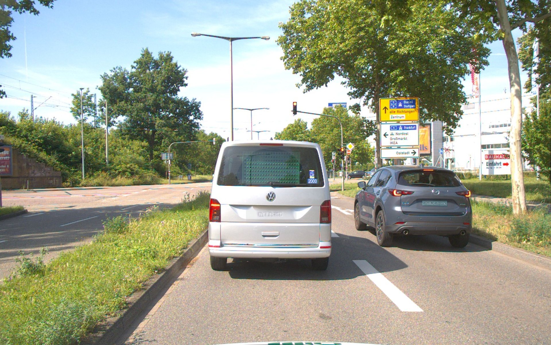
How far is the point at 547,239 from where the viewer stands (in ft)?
29.9

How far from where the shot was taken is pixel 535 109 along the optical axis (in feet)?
75.8

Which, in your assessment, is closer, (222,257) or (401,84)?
(222,257)

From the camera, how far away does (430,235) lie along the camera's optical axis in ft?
30.1

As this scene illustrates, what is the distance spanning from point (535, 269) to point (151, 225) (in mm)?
7233

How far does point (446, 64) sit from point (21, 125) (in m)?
44.7

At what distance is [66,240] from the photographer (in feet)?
35.5

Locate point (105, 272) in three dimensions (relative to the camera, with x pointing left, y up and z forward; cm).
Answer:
(225, -126, 598)

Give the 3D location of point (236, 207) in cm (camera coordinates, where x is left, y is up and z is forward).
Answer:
(61, -50, 650)

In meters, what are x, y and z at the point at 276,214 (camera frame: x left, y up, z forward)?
(0.05, -0.61, 6.55)

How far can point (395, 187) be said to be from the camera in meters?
9.30

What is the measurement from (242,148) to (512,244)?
601 centimetres

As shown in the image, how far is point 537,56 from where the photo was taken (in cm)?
1464

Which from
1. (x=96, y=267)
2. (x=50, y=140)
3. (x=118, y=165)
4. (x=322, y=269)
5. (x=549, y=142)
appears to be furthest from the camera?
(x=118, y=165)

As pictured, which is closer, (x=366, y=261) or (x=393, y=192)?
(x=366, y=261)

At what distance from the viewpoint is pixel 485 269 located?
7.45 m

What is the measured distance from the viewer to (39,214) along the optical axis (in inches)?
777

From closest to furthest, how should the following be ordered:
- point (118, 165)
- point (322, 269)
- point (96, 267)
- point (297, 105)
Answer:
point (96, 267), point (322, 269), point (297, 105), point (118, 165)

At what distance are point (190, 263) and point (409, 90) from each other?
22243mm

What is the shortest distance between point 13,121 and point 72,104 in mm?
11162

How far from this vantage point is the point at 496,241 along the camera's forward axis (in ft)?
31.4

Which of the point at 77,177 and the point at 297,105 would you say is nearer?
the point at 297,105

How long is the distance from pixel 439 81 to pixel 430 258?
626 inches
